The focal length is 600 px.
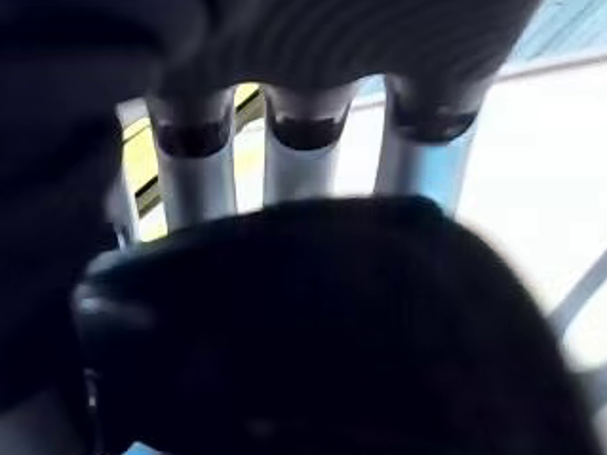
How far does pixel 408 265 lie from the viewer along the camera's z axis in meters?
0.116

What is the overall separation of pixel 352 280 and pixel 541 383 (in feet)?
0.136

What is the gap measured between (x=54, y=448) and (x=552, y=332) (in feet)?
0.322

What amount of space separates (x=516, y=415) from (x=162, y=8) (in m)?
0.099

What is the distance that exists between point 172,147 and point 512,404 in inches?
3.27

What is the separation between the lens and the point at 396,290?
0.379 feet

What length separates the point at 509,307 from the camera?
0.120 metres

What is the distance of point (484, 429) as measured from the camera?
11.7cm

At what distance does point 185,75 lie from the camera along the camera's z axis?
0.290 feet

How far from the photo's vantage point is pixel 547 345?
0.125 meters

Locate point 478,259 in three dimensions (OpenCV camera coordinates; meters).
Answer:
(0.032, 0.007, 0.119)

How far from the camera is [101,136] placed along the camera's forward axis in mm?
59

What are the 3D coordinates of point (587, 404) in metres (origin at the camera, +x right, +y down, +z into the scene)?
(0.058, 0.037, 0.131)

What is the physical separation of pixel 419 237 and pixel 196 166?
0.046 m

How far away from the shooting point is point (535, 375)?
0.120 meters

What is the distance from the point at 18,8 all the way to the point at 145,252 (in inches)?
2.90

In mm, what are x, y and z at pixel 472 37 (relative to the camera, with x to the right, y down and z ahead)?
(23, -26, 94)

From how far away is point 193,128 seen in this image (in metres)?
0.117
